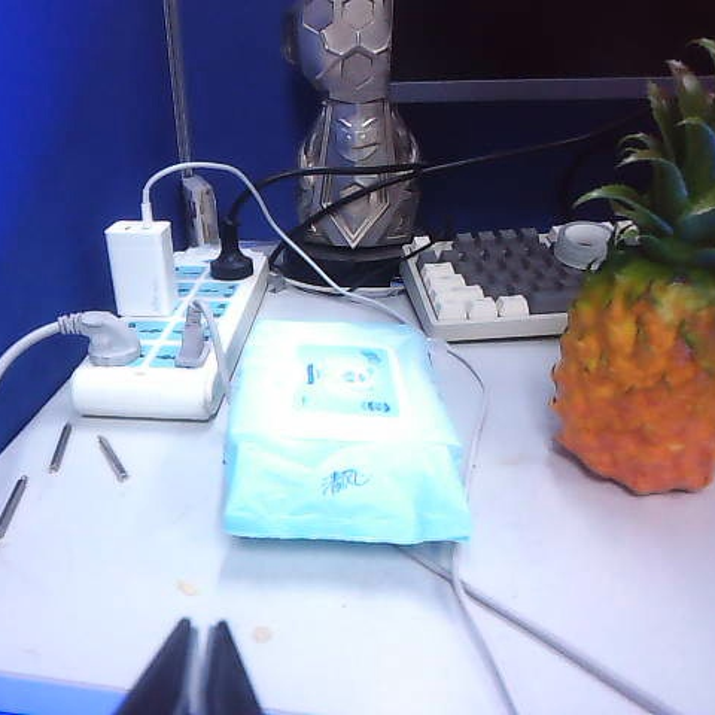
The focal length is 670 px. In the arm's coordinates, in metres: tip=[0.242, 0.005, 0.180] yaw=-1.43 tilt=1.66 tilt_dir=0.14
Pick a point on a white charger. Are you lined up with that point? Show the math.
White charger: at (140, 268)
Where the gripper would land if it went straight down: below the image
Error right in the image ~ -0.098 m
Error up in the image ~ 0.427 m
Image right, in the arm's axes = (cos(yaw), sin(yaw)) = (cos(-1.43), sin(-1.43)) = (0.140, -0.990)
Image up, in the arm's axes = (-sin(yaw), cos(yaw)) = (0.990, 0.140)
Move = error right * image right + error up * image up = -0.098 * (0.140, -0.990) + 0.427 * (0.990, 0.140) = (0.409, 0.157) m
New position = tip + move = (0.242, 0.005) + (0.409, 0.157) = (0.651, 0.162) m
Length of the move = sqrt(0.409**2 + 0.157**2) = 0.438 m
Lined up (within 0.02 m)? 0.438 >= 0.02, so no
